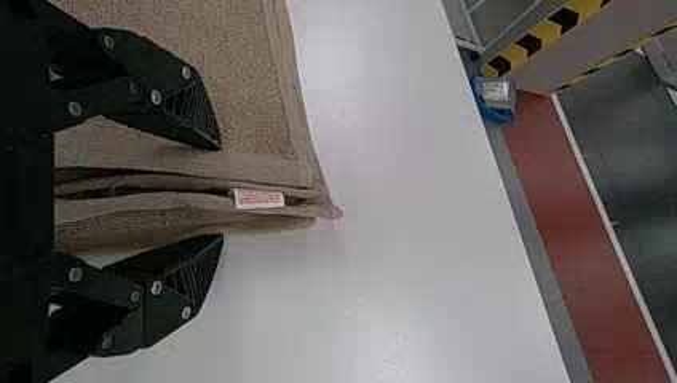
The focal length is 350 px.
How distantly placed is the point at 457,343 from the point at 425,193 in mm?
126

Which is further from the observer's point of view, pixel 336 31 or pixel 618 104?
pixel 618 104

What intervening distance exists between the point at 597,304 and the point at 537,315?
6.973 ft

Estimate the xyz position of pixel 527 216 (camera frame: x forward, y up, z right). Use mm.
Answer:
(1886, -143, 1005)

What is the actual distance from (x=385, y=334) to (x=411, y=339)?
23mm

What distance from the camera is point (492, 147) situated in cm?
193.9

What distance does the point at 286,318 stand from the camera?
21.5 centimetres

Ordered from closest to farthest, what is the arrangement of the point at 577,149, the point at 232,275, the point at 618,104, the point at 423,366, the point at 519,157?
1. the point at 232,275
2. the point at 423,366
3. the point at 519,157
4. the point at 577,149
5. the point at 618,104

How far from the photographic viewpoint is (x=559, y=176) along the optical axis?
7.401 ft

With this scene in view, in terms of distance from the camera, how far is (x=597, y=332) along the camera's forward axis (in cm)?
185.2

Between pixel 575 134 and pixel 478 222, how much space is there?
2873mm

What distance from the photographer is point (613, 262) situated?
224.0 cm

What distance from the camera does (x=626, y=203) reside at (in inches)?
106.41

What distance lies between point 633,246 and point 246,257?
3161 mm

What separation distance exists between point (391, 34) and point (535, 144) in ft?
7.233

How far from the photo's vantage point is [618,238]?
7.915 ft

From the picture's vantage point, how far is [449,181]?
337 mm

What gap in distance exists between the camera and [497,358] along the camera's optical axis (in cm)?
28.7

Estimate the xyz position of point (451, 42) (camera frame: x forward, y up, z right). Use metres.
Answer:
(0.428, 0.184, 0.133)

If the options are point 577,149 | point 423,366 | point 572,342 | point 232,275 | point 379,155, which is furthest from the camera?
point 577,149

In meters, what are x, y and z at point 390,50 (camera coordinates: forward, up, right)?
(0.364, 0.147, 0.049)

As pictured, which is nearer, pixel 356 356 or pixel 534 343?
pixel 356 356

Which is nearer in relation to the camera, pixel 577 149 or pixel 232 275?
pixel 232 275
